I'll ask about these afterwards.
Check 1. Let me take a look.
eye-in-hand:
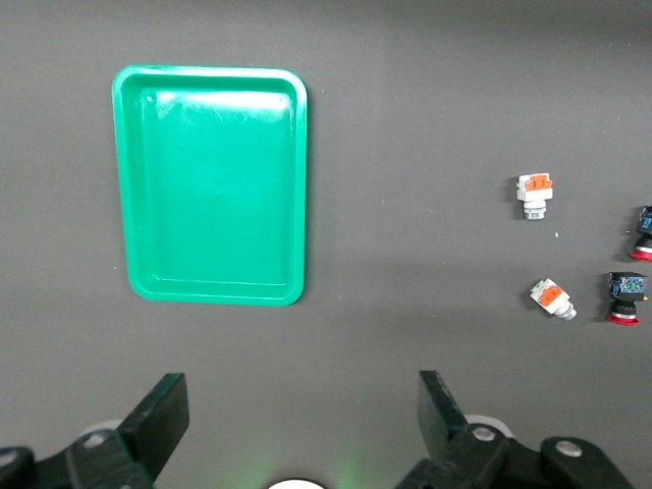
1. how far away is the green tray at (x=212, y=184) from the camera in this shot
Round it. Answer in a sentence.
The z-distance from the camera to the green tray at (x=212, y=184) is 58 cm.
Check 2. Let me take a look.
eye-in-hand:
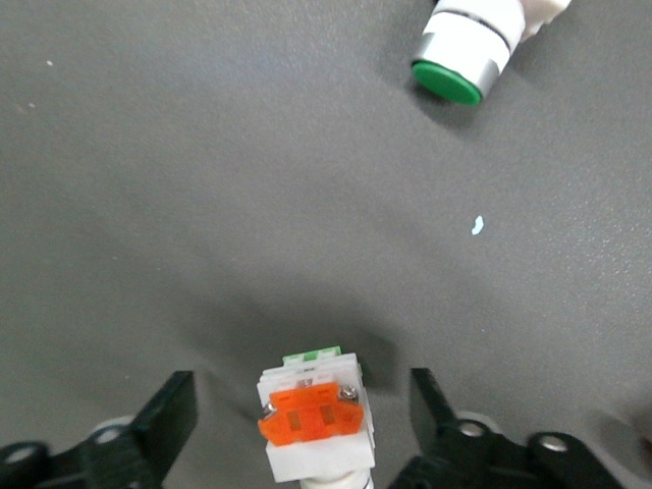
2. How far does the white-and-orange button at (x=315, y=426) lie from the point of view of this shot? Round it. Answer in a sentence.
The picture puts the white-and-orange button at (x=315, y=426) at a depth of 13 cm.
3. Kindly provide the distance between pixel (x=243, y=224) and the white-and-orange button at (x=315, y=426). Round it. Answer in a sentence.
Between pixel (x=243, y=224) and the white-and-orange button at (x=315, y=426), the distance is 8 cm.
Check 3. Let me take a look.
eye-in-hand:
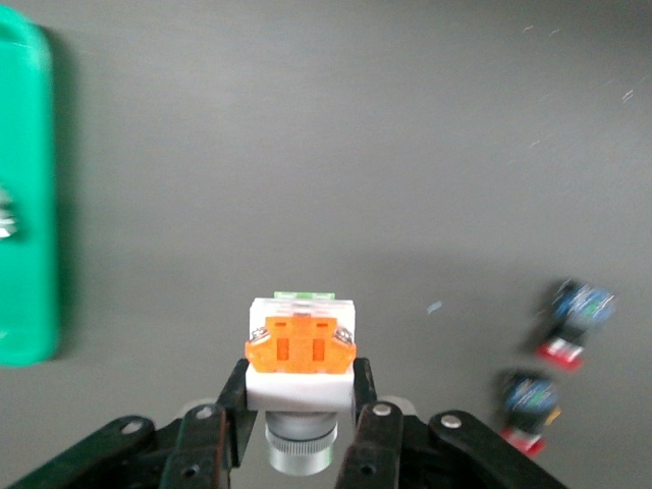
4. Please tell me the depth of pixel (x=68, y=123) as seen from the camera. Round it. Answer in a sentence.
Measured from the camera, pixel (x=68, y=123) is 37 cm away.
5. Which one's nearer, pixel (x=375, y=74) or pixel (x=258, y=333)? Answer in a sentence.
Between pixel (x=375, y=74) and pixel (x=258, y=333), the lens is nearest to pixel (x=258, y=333).
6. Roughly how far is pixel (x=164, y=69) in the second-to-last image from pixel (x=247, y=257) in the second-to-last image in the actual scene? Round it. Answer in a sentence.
The direct distance between pixel (x=164, y=69) in the second-to-last image and pixel (x=247, y=257) in the second-to-last image works out to 8 cm.
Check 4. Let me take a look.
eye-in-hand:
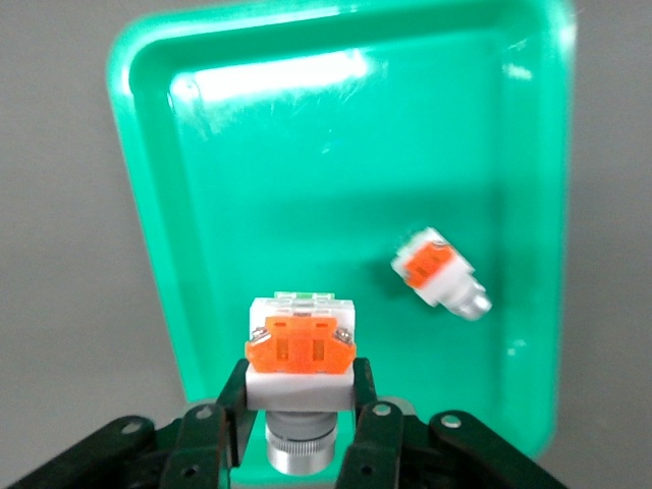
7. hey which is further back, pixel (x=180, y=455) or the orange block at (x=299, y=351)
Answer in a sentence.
Of pixel (x=180, y=455) and the orange block at (x=299, y=351), the more remote from the camera is the orange block at (x=299, y=351).
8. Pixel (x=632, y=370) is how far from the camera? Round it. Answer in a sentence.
From the viewpoint of this photo, pixel (x=632, y=370) is 30 cm away.
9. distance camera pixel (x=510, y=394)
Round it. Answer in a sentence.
From where the picture was taken, pixel (x=510, y=394) is about 30 cm away.
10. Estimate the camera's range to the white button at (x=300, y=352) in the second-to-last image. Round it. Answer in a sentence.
The estimated depth of the white button at (x=300, y=352) in the second-to-last image from the camera is 13 cm.
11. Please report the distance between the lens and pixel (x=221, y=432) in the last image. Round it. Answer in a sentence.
Pixel (x=221, y=432) in the last image sits 11 cm from the camera.
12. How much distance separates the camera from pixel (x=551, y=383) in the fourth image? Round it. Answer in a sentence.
Looking through the camera, pixel (x=551, y=383) in the fourth image is about 27 cm away.
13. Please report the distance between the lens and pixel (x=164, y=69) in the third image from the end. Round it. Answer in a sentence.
Relative to the camera, pixel (x=164, y=69) in the third image from the end sits at a depth of 14 cm.
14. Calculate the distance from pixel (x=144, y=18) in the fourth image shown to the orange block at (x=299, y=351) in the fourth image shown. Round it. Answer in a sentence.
The distance separating pixel (x=144, y=18) in the fourth image shown and the orange block at (x=299, y=351) in the fourth image shown is roughly 23 cm.
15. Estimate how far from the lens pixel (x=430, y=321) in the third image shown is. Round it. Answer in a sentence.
Looking through the camera, pixel (x=430, y=321) in the third image shown is about 39 cm away.
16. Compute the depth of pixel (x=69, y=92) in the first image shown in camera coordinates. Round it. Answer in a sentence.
Seen from the camera, pixel (x=69, y=92) in the first image shown lies at a depth of 56 cm.
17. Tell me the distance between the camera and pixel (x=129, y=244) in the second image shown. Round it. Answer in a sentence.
The depth at pixel (x=129, y=244) in the second image shown is 16 cm.
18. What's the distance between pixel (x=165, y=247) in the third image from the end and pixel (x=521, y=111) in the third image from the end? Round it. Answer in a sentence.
Pixel (x=521, y=111) in the third image from the end lies at a distance from pixel (x=165, y=247) in the third image from the end of about 14 cm.
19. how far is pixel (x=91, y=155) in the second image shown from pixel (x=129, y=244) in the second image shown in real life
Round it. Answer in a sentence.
distance from pixel (x=129, y=244) in the second image shown to pixel (x=91, y=155) in the second image shown is roughly 4 cm
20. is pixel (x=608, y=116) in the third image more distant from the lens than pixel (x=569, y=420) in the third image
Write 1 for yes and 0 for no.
0
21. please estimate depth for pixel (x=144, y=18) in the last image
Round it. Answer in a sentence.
The range from the camera to pixel (x=144, y=18) in the last image is 24 cm.
